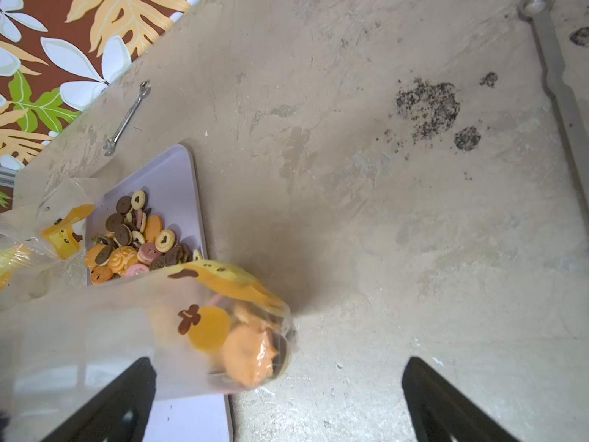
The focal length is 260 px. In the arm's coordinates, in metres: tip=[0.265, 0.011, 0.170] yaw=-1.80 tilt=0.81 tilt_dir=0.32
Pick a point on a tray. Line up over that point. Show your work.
Tray: at (189, 424)
Spot straight below the gripper: (364, 320)
Offset right in the image: about -0.212 m
Offset up in the image: about -0.126 m
Image right, in the arm's axes = (cos(yaw), sin(yaw)) = (cos(-1.80), sin(-1.80)) = (-0.227, -0.974)
Image up, in the arm's axes = (-sin(yaw), cos(yaw)) = (0.974, -0.227)
Move = offset right * image right + offset up * image up = -0.212 * (-0.227, -0.974) + (-0.126) * (0.974, -0.227) = (-0.075, 0.235) m
Target = tip + move = (0.265, 0.011) + (-0.075, 0.235) = (0.190, 0.246) m
Distance to move = sqrt((-0.075)^2 + 0.235^2) = 0.247 m
Lined up before moving (within 0.02 m)? 0.247 >= 0.02, so no
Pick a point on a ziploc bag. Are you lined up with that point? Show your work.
Ziploc bag: at (29, 238)
Spot straight below the gripper: (364, 320)
Offset right in the image: about -0.421 m
Offset up in the image: about 0.085 m
Image right, in the arm's axes = (cos(yaw), sin(yaw)) = (cos(-1.80), sin(-1.80)) = (-0.227, -0.974)
Image up, in the arm's axes = (-sin(yaw), cos(yaw)) = (0.974, -0.227)
Move = offset right * image right + offset up * image up = -0.421 * (-0.227, -0.974) + 0.085 * (0.974, -0.227) = (0.178, 0.391) m
Target = tip + move = (0.265, 0.011) + (0.178, 0.391) = (0.443, 0.402) m
Distance to move = sqrt(0.178^2 + 0.391^2) = 0.430 m
Lined up (within 0.02 m)? 0.430 >= 0.02, so no
